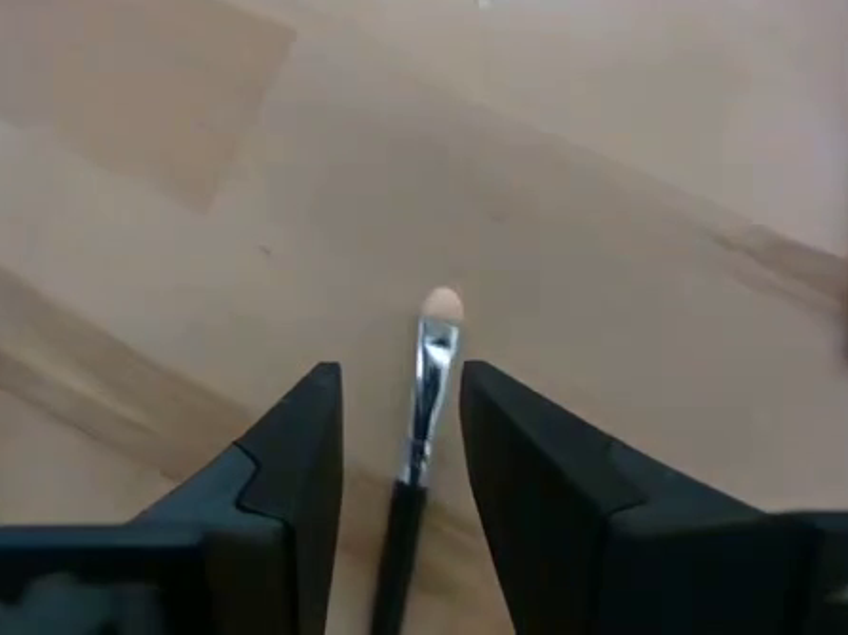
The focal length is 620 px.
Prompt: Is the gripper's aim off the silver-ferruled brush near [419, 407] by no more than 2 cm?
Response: yes

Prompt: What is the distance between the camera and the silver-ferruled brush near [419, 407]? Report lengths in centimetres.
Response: 12.2

